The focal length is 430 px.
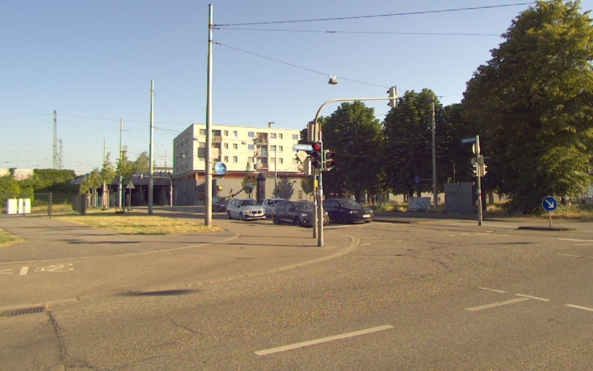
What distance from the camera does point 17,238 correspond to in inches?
576

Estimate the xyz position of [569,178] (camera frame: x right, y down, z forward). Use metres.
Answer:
(19.35, -0.50, 30.43)

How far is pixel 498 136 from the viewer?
3391cm

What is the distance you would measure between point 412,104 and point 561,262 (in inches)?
1643

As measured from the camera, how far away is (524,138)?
106 ft

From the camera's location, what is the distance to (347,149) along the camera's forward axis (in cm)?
5396

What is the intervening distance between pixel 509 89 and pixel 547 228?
80.6 feet

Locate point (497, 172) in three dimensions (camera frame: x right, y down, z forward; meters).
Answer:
(17.33, -1.02, 37.14)

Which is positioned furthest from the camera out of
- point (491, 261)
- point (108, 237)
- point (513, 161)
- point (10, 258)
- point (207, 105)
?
point (513, 161)

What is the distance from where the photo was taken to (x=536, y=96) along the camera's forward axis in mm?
30231

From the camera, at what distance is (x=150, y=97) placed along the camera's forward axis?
34.4m

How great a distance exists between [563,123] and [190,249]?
27.2 m

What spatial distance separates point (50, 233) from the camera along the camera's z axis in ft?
54.1

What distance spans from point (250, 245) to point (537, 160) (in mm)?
26672

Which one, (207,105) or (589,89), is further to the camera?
(589,89)

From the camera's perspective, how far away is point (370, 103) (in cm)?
5597

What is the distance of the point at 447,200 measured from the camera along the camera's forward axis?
37.9m

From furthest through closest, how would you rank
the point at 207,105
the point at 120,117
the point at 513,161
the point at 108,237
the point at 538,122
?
the point at 120,117, the point at 513,161, the point at 538,122, the point at 207,105, the point at 108,237

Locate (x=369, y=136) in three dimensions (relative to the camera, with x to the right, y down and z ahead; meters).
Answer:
(9.19, -5.92, 54.22)

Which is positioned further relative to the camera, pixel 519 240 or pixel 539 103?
pixel 539 103

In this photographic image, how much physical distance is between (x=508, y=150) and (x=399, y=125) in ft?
54.9

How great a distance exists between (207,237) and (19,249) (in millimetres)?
5378

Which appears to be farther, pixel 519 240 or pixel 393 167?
pixel 393 167
